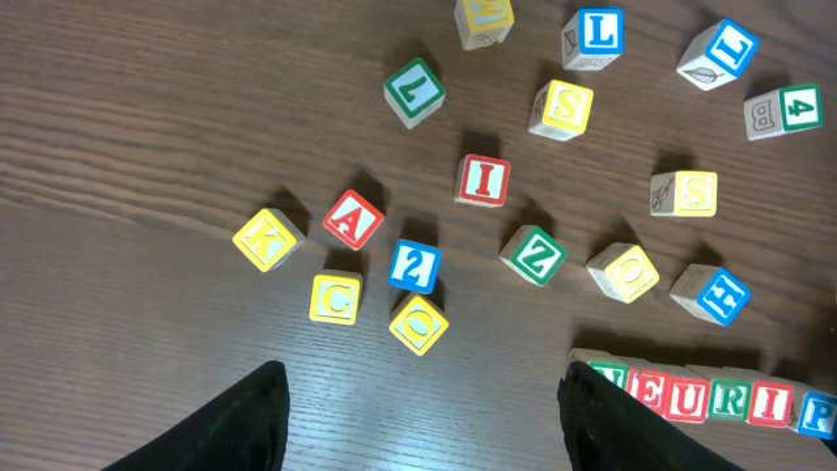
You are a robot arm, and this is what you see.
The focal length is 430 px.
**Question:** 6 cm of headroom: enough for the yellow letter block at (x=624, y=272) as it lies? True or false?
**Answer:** True.

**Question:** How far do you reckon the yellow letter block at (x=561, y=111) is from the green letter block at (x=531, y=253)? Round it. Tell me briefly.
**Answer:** It's about 9 cm.

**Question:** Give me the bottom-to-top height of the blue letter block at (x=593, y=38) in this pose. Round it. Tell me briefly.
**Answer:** It's 3 cm tall.

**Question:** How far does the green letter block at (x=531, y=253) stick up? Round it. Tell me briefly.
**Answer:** I'd say 3 cm.

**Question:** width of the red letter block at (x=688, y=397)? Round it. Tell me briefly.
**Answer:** Maybe 3 cm.

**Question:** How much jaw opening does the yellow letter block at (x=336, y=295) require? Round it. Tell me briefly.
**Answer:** I'd estimate 3 cm.

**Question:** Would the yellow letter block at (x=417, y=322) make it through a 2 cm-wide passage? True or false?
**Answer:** False.

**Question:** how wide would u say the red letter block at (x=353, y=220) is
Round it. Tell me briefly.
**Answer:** Just about 3 cm.

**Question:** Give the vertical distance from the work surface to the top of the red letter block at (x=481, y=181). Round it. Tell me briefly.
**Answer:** Its top is 3 cm up.

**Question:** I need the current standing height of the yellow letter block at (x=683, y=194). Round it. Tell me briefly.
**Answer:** It stands 3 cm high.

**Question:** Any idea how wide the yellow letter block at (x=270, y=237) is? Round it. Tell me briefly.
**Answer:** 3 cm, roughly.

